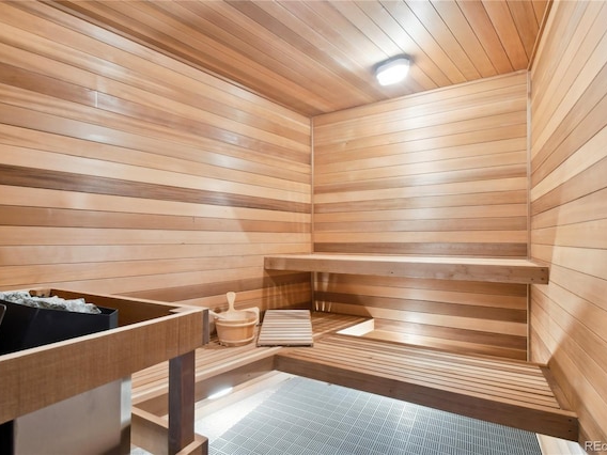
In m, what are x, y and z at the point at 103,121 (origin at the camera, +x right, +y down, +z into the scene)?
(-0.98, -0.52, 1.74)

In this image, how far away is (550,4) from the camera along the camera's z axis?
152 centimetres

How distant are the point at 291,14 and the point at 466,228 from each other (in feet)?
5.50

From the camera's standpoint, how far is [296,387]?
2872mm

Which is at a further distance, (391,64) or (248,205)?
(248,205)

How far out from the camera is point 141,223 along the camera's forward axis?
188cm

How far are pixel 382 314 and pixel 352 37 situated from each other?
190 centimetres

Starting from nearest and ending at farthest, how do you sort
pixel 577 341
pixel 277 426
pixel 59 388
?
pixel 59 388
pixel 577 341
pixel 277 426

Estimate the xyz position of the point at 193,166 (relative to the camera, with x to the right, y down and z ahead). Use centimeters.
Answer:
(-66, -37, 214)

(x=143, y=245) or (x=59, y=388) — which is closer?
(x=59, y=388)

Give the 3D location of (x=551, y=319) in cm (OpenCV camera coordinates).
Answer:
(116, 43, 160)

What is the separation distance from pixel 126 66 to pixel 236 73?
26.2 inches

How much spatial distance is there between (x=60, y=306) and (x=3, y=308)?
0.16 m

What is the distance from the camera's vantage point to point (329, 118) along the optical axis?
2993mm

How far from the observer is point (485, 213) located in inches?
89.3

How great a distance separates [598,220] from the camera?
1013 millimetres

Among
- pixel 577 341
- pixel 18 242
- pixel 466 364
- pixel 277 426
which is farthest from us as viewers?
pixel 277 426

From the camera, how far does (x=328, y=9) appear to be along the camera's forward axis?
1.65 meters

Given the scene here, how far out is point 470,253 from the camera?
7.57ft

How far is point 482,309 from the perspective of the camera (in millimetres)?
2307

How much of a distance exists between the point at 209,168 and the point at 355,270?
113 centimetres

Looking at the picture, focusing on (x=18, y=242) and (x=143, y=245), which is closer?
(x=18, y=242)

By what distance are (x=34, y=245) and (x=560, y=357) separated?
2.30 metres
